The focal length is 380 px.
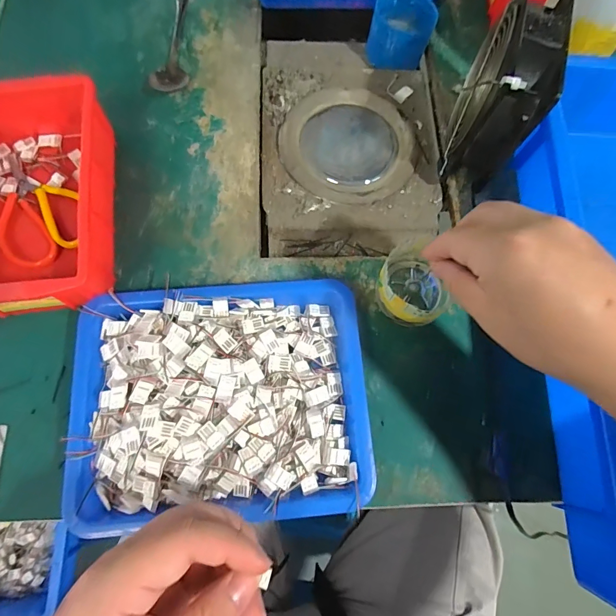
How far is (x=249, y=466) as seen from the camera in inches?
10.69

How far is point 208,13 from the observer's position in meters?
0.42

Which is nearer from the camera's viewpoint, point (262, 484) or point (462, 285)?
point (462, 285)

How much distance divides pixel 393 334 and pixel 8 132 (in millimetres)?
393

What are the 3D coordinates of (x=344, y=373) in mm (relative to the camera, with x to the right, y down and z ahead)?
(30, 53, 310)

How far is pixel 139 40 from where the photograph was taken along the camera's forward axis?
1.324 feet

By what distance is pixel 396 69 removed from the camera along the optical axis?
0.41m

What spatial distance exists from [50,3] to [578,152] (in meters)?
0.56

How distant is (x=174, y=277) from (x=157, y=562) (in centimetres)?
22.2

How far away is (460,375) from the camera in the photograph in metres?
0.32

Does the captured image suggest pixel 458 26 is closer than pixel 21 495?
No

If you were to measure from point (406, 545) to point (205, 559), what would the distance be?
353 mm

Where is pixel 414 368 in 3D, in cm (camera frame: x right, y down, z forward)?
(9.1, 5.2, 32.7)

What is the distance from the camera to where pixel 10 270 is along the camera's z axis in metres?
0.34

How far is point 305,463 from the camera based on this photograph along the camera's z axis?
0.28 m

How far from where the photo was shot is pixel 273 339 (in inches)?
12.19

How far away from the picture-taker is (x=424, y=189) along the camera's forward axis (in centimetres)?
37.8

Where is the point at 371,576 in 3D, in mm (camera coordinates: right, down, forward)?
(76, 321, 460)

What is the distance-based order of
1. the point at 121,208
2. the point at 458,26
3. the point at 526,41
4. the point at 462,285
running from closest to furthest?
the point at 462,285
the point at 526,41
the point at 121,208
the point at 458,26

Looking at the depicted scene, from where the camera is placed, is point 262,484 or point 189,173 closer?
point 262,484

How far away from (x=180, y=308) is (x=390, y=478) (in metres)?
0.21

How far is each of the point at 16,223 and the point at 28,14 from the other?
24.2 centimetres

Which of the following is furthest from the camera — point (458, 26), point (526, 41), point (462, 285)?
point (458, 26)
